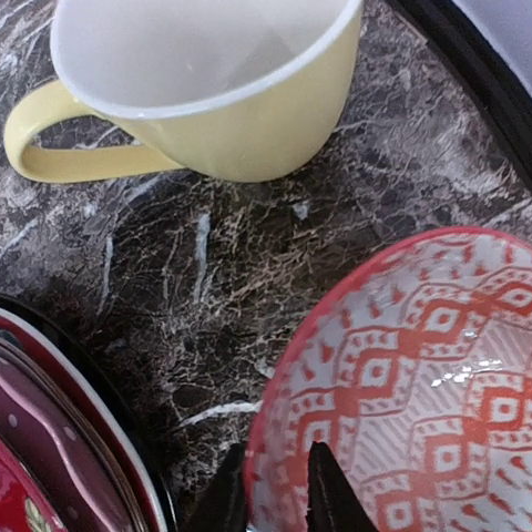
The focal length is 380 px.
the plate near (442, 370) left-right offset from the gripper axis: Right by 5.7 centimeters
distance camera to the mug near (176, 82): 13.5 centimeters
pre-approach gripper alignment for the mug near (176, 82): Left by 4.1 centimeters, up by 9.5 centimeters
fingertip advance needed to reach the plate near (442, 370): 3.1 centimeters
